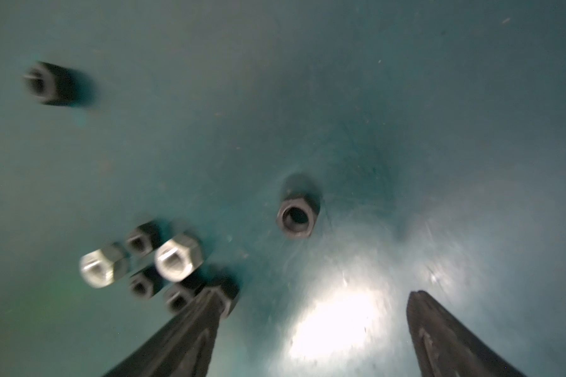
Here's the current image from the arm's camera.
How far to go forward till I'm level with the silver nut at <179, 256>?
A. 2.5 cm
B. 4.0 cm
B. 4.0 cm
How far to go forward till I'm level with the paired black nut at <146, 284>?
A. 2.4 cm
B. 1.5 cm
C. 3.8 cm
D. 0.9 cm
C. 3.8 cm
Would the gripper have to move left or right to meet the silver nut at <179, 256>?
A. left
B. right
A. left
Does the ray from the fingers go within 5 cm of the paired black nut at <146, 284>?
A. Yes
B. No
B. No
